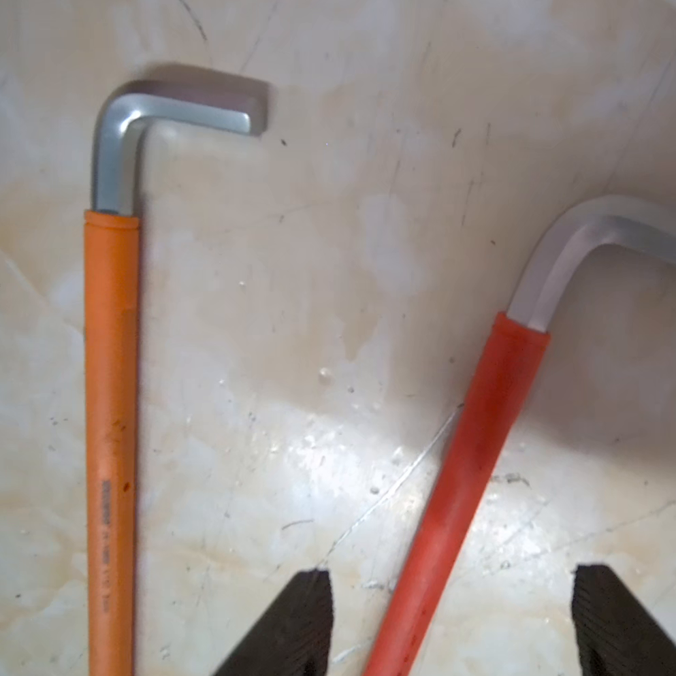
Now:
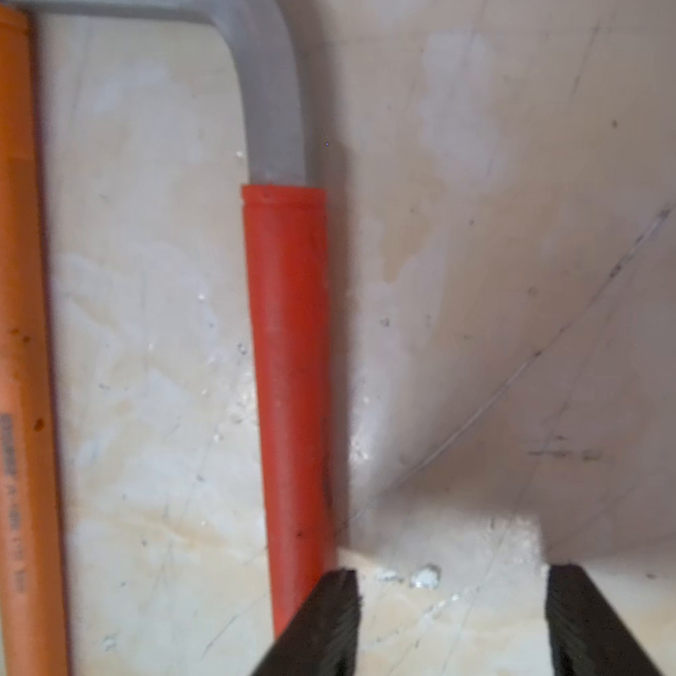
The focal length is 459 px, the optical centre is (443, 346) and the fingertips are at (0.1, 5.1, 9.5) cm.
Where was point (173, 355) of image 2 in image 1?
[204, 424]
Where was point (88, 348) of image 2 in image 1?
[146, 424]
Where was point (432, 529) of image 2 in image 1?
[401, 545]
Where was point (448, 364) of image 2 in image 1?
[398, 417]
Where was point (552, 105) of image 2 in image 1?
[448, 234]
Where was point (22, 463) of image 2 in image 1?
[114, 515]
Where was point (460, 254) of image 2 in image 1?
[398, 338]
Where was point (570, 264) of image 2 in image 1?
[476, 339]
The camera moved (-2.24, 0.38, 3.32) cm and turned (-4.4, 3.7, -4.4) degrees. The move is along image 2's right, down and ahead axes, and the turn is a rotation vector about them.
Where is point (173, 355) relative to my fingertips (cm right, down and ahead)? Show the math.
Same point in image 1: (204, 424)
Lens distortion: small, but non-square pixels can throw off triangulation
Depth by eye ≈ 9.6 cm
Right of the camera = (x - centre x) * depth / focal length = (173 - 443) * 9.6 / 459 = -5.6 cm
Down from the camera = (y - centre y) * depth / focal length = (355 - 346) * 9.6 / 459 = 0.2 cm
Offset = (right, down, depth) - fingertips = (-5.6, 0.2, 9.6) - (0.1, 5.1, 9.5) = (-5.7, -4.9, 0.1) cm
Between the fingers? no
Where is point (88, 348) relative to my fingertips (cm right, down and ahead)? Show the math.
Same point in image 1: (146, 424)
Lens distortion: small, but non-square pixels can throw off triangulation
Depth by eye ≈ 9.7 cm
Right of the camera = (x - centre x) * depth / focal length = (88 - 443) * 9.7 / 459 = -7.5 cm
Down from the camera = (y - centre y) * depth / focal length = (348 - 346) * 9.7 / 459 = 0.0 cm
Offset = (right, down, depth) - fingertips = (-7.5, 0.0, 9.7) - (0.1, 5.1, 9.5) = (-7.6, -5.1, 0.2) cm
Between the fingers? no
